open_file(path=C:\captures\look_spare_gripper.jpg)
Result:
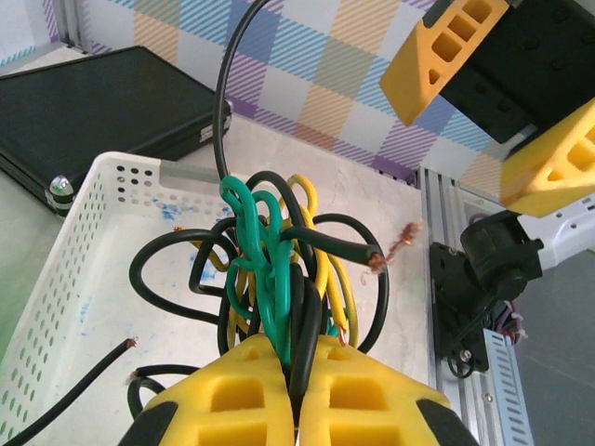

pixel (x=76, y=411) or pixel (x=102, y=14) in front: Pixel (x=76, y=411)
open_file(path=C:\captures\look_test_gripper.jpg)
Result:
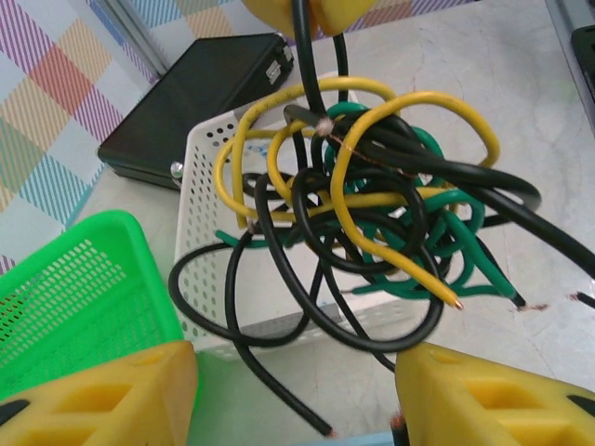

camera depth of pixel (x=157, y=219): 20.7 in
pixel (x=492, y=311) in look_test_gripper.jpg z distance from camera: 12.0 in
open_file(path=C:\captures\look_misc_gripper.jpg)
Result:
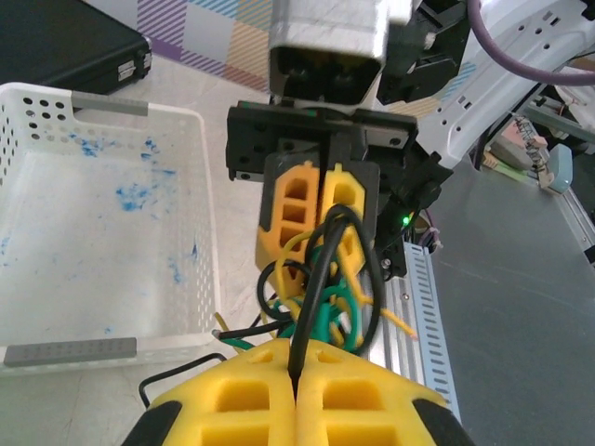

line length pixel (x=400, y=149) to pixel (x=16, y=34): 20.5 in
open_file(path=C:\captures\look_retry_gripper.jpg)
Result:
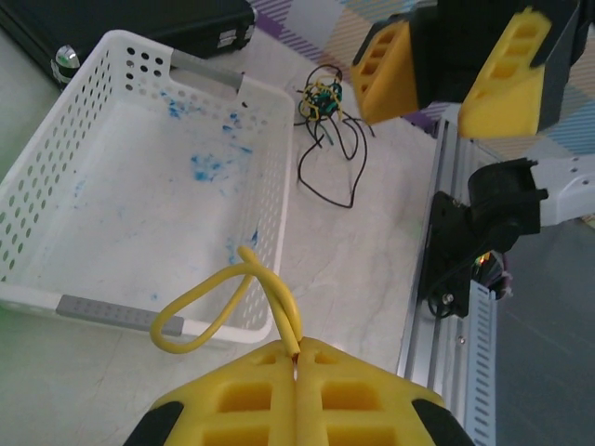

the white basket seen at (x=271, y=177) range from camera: 16.1 in
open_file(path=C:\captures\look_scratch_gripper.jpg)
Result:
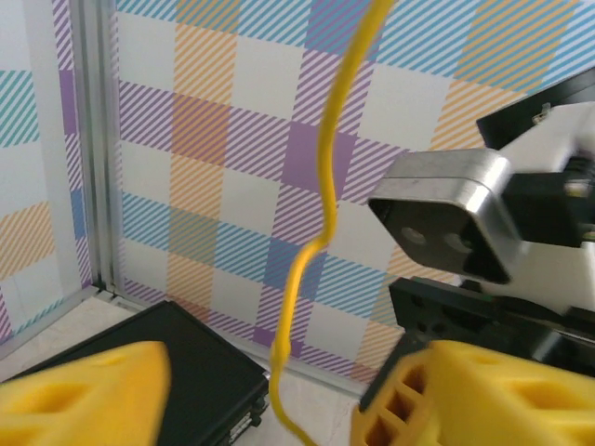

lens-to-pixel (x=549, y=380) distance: 2.8 in
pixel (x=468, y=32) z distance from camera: 15.2 in
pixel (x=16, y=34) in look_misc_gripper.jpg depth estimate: 18.0 in
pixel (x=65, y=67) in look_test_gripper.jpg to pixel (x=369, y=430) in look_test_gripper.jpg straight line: 28.9 in
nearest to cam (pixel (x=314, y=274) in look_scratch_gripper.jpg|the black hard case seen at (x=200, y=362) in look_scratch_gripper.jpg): The black hard case seen at (x=200, y=362) in look_scratch_gripper.jpg
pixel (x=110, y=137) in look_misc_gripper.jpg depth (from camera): 17.6 in
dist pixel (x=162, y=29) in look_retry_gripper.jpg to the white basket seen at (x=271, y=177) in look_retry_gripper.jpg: 9.0 in
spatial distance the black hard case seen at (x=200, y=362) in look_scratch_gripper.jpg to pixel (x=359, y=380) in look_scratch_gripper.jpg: 11.5 in
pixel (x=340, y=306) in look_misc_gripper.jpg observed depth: 4.9 in
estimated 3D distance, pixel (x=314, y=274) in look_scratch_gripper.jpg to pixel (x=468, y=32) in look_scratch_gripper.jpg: 14.3 in
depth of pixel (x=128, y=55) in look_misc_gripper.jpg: 20.6 in
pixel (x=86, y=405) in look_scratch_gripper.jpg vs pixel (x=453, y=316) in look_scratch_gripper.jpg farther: Pixel (x=453, y=316) in look_scratch_gripper.jpg
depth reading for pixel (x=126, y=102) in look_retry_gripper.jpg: 17.2 in
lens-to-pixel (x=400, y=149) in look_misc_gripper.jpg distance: 7.9 in
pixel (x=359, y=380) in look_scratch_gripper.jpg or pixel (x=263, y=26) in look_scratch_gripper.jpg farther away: Pixel (x=359, y=380) in look_scratch_gripper.jpg
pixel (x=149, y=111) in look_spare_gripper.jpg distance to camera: 19.6 in
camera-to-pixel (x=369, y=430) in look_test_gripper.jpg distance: 11.3 in
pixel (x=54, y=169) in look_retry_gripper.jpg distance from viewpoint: 12.8 in
